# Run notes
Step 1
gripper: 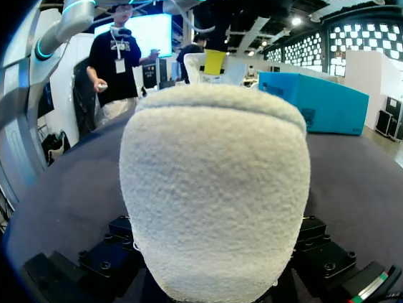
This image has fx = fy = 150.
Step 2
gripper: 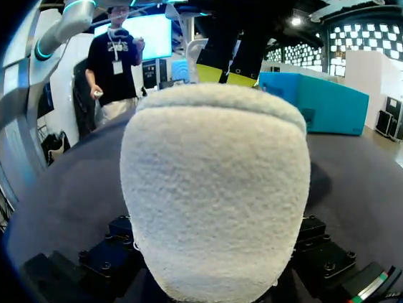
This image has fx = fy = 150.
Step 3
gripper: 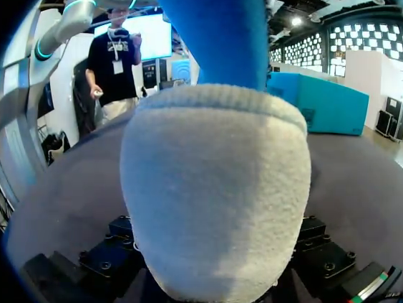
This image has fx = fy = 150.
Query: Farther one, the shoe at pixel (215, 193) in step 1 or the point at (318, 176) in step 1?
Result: The point at (318, 176) in step 1
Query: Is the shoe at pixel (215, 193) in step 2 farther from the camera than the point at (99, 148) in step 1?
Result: Nope
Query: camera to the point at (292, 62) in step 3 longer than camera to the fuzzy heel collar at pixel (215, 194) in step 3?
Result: Yep
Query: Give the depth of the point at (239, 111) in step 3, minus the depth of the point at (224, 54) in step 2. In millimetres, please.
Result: -55 millimeters
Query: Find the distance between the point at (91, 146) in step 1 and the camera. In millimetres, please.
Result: Approx. 328 millimeters
